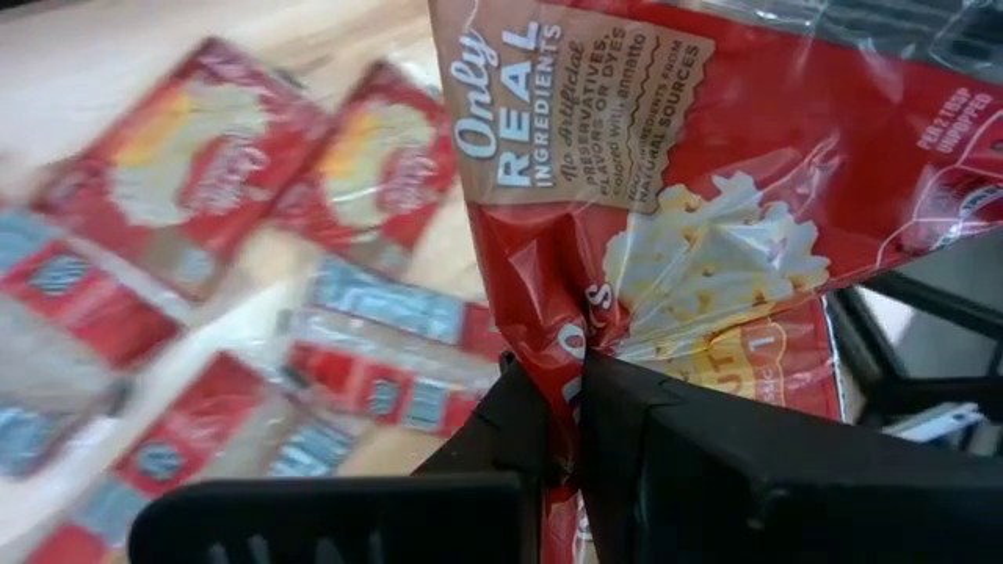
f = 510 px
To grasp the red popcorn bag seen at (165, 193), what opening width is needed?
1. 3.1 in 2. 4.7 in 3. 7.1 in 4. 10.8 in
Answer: 2.
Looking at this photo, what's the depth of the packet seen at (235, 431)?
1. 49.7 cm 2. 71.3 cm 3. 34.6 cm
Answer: 3.
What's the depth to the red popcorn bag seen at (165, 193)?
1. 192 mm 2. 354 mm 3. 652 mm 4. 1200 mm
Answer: 2.
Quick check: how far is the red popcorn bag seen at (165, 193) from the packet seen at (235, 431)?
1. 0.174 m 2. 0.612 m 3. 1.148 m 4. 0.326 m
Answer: 1.
